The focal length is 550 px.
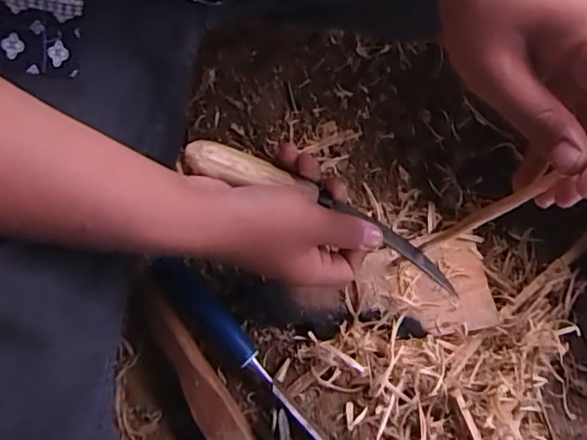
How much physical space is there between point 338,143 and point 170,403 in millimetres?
259

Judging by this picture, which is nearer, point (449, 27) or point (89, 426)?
point (449, 27)

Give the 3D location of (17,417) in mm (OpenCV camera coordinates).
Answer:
(-139, 100, 287)

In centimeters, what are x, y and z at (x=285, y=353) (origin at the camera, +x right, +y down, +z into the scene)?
(-0.6, 10.8, 44.9)

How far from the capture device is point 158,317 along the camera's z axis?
436 mm

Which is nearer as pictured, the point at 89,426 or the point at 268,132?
the point at 89,426

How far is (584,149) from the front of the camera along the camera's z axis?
241mm

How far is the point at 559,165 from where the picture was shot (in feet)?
0.837

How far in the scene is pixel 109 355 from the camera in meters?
0.348

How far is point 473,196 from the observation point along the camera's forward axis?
47.7 cm

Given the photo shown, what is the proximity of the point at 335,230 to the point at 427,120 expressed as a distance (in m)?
0.189

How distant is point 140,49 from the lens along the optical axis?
359mm

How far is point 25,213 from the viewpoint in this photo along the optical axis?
273 millimetres

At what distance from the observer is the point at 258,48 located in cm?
48.9

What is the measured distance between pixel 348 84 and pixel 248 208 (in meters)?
0.219

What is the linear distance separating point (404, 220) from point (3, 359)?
0.316 metres

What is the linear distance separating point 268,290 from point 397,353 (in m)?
0.117

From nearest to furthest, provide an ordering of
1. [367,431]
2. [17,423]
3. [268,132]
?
[17,423] → [367,431] → [268,132]

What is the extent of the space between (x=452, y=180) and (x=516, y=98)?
223 mm

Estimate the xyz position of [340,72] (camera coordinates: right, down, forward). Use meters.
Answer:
(0.043, -0.135, 0.493)

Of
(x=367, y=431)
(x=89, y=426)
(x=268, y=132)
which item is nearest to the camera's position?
(x=89, y=426)

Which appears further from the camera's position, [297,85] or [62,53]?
[297,85]

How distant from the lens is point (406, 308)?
17.45 inches
